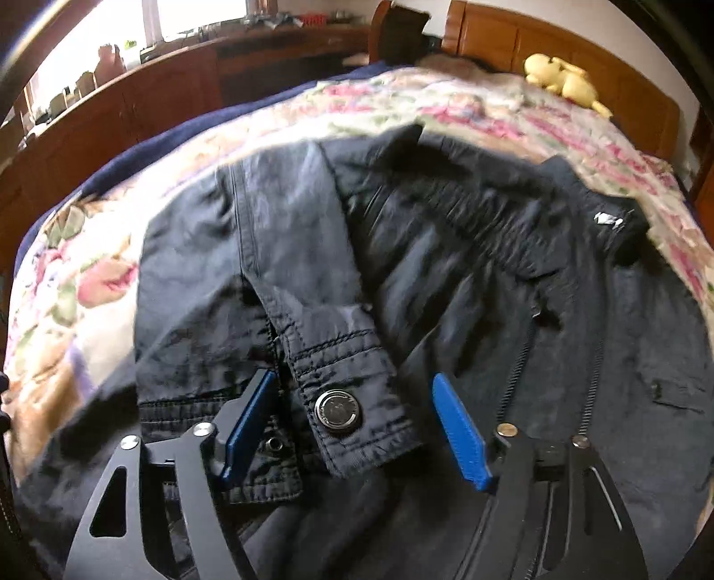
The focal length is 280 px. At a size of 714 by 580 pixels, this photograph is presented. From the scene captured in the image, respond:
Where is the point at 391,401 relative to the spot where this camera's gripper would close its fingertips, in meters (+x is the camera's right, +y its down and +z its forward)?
(0.012, 0.000, -0.033)

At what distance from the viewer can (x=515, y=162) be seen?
0.235m

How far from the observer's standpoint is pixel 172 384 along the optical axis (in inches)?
4.17

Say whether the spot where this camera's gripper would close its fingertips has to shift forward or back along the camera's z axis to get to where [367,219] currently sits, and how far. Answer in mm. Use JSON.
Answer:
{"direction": "forward", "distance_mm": 35}

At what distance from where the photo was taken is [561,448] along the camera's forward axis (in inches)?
2.28

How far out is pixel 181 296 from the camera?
0.449 feet

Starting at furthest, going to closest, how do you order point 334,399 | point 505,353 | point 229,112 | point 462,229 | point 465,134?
point 229,112
point 465,134
point 462,229
point 505,353
point 334,399

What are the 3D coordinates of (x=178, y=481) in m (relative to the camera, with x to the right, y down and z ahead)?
(-0.042, 0.042, 0.045)

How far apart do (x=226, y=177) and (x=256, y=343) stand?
153 millimetres

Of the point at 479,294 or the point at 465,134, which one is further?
the point at 465,134

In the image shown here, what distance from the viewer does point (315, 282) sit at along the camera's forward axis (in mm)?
141

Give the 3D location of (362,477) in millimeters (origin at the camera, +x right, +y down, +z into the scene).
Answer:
(4, 73, 100)

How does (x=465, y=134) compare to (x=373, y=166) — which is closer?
(x=373, y=166)

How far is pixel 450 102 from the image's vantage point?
0.464m

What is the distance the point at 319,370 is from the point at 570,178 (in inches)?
13.60

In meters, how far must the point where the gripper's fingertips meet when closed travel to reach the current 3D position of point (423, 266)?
0.075

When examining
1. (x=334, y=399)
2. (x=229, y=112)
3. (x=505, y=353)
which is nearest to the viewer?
(x=334, y=399)

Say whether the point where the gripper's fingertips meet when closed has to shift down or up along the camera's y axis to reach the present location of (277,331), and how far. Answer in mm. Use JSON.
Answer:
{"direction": "up", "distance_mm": 24}

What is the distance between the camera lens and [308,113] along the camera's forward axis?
0.403 m

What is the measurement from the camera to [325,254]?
0.148 m

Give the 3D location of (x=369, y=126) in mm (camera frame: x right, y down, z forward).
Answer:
(22, -258, 344)

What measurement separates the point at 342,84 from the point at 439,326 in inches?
28.84

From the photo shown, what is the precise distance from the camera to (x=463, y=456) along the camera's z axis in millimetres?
72

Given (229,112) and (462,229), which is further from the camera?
(229,112)

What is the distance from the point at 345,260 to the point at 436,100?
0.584 m

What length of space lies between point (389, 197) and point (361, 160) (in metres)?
0.044

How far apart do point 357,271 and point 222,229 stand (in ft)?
0.314
